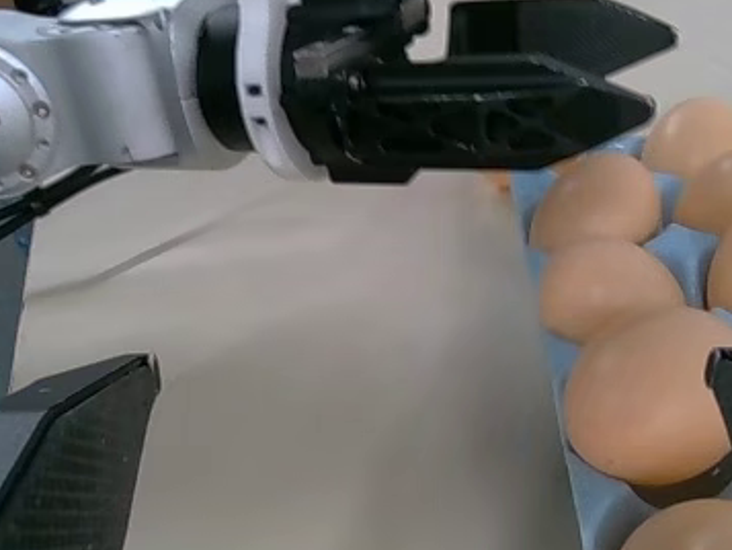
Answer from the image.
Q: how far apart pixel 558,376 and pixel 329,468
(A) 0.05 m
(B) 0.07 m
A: (B) 0.07 m
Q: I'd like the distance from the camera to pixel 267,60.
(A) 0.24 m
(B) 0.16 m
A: (A) 0.24 m
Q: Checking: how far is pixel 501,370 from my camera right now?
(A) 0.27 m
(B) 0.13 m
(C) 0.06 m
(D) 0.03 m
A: (A) 0.27 m
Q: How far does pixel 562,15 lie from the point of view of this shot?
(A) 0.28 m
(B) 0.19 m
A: (A) 0.28 m
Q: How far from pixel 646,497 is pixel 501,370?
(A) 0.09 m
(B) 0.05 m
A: (A) 0.09 m
